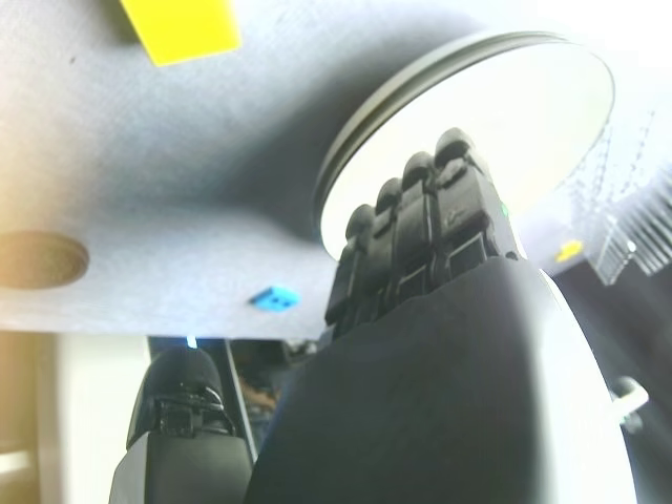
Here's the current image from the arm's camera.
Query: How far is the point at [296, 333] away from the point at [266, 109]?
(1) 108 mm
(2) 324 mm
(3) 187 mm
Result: (2) 324 mm
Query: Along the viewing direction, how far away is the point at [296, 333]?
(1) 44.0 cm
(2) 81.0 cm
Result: (1) 44.0 cm
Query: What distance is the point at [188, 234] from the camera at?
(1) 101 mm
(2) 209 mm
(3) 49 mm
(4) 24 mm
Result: (2) 209 mm
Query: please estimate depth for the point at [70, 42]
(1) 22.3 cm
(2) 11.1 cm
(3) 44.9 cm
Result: (2) 11.1 cm
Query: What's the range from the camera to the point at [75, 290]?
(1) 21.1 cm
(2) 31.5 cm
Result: (1) 21.1 cm
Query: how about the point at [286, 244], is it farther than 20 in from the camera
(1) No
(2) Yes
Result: (1) No
